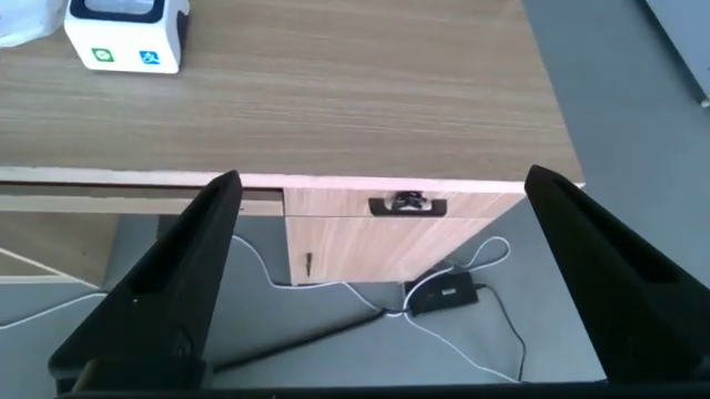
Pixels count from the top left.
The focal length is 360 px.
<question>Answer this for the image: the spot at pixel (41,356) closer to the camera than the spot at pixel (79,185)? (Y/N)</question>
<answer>N</answer>
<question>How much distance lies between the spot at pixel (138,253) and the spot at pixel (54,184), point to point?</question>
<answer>25.8 inches</answer>
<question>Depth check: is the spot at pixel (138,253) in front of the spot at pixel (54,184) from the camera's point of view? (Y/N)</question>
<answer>N</answer>
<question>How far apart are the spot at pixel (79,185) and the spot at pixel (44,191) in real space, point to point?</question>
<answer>1.6 inches</answer>
